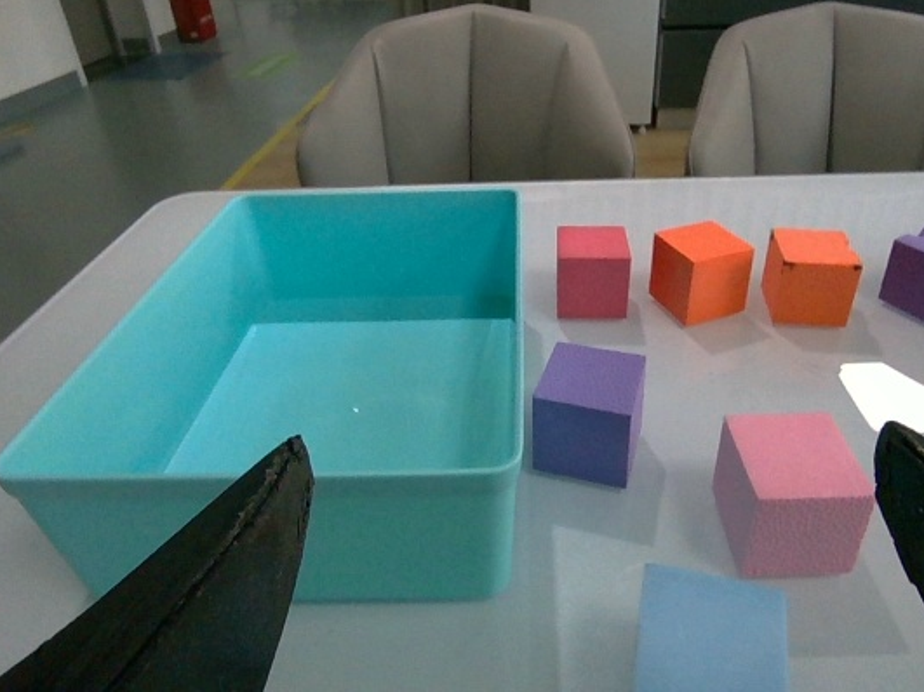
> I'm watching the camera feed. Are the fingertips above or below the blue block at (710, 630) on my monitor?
above
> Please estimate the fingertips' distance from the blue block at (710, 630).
about 216 mm
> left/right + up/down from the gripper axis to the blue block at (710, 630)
right 70 mm; down 184 mm
